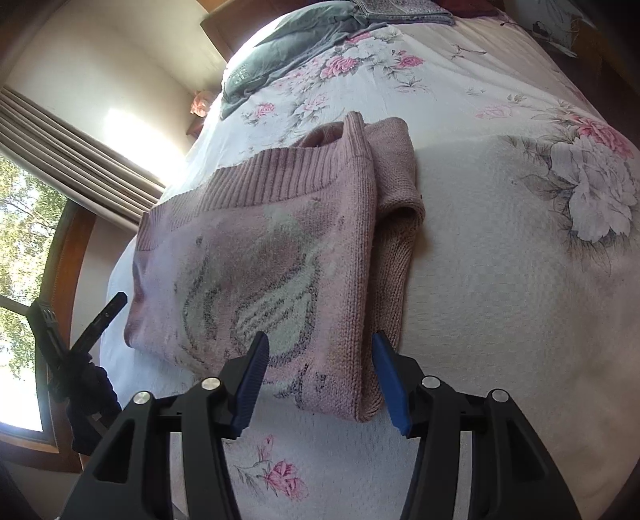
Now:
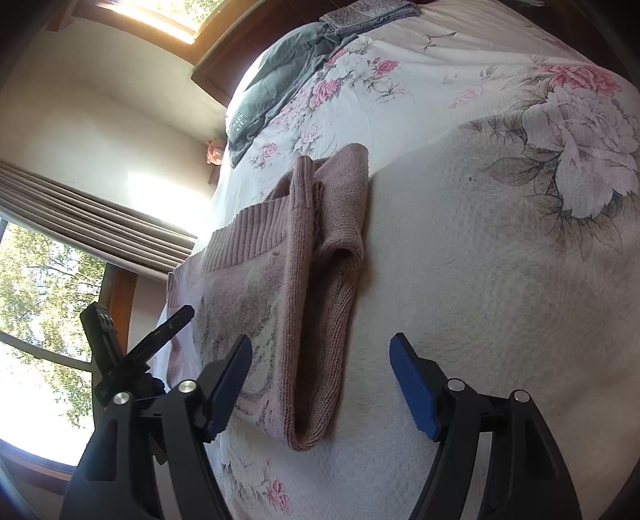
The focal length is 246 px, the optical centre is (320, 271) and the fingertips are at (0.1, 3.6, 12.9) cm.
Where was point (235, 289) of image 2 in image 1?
[252, 231]
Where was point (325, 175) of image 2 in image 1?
[369, 138]
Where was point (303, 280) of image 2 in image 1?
[371, 228]
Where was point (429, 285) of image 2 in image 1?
[485, 259]
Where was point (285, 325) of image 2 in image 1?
[356, 273]
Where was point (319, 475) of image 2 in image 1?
[358, 451]
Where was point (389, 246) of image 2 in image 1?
[443, 219]
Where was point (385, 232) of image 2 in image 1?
[437, 205]
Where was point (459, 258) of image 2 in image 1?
[507, 242]
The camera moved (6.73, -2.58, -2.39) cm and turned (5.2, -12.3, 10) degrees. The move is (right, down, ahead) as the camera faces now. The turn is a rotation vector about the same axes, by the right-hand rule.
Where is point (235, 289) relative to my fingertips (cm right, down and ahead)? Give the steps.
Same point in image 1: (252, 231)
Lens distortion: small
Without the rotation = (252, 231) rotated by (-5.2, 12.3, -10) degrees = (303, 262)
Shift in x = 303 − 235 = 68 px
Pixels from centre = 303 − 320 = -17 px
Depth = (focal length × move right − pixels from centre × move ahead) ÷ shift = (246 × 6.73 − (-17) × (-2.39)) ÷ 68 = (1655.58 − 40.63) ÷ 68 = 1614.95 ÷ 68 = 23.7 cm
Right of the camera ≈ -8.6 cm
Down from the camera ≈ 1.8 cm
Offset = (right, down, depth) − fingertips = (-8.6, 1.8, 23.7) − (0.1, 3.6, 12.9) = (-8.7, -1.8, 10.8) cm
Is that point where the fingertips would close? no
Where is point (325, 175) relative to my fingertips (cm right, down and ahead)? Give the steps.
Same point in image 1: (369, 138)
Lens distortion: significant, but it mostly cancels in the depth
Without the rotation = (369, 138) rotated by (-5.2, 12.3, -10) degrees = (400, 148)
Shift in x = 400 − 325 = 75 px
Pixels from centre = 400 − 320 = 80 px
Depth = (focal length × move right − pixels from centre × move ahead) ÷ shift = (246 × 6.73 − 80 × (-2.39)) ÷ 75 = (1655.58 − (-191.2)) ÷ 75 = 1846.78 ÷ 75 = 24.6 cm
Right of the camera ≈ 0.6 cm
Down from the camera ≈ -10.2 cm
Offset = (right, down, depth) − fingertips = (0.6, -10.2, 24.6) − (0.1, 3.6, 12.9) = (0.5, -13.8, 11.7) cm
Is that point where the fingertips would close? no
